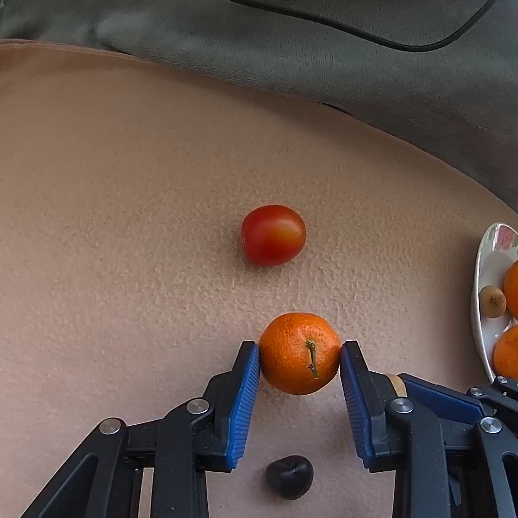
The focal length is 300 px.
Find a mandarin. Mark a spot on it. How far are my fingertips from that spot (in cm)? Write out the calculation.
Where the fingertips would meet: at (300, 350), depth ≈ 13.1 cm
Mandarin: at (300, 353), depth ≈ 11.2 cm
Ahead = object depth - fingertip depth = 11.2 - 13.1 = -1.9 cm
Right of the fingertips ≈ 0.0 cm
Down from the fingertips ≈ -0.4 cm
Straight-line distance = sqrt(ahead^2 + right^2 + down^2) = sqrt((-1.9)^2 + 0.0^2 + (-0.4)^2) = 1.9 cm
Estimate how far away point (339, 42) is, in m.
0.14
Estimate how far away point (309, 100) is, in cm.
18.6
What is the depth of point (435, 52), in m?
0.14
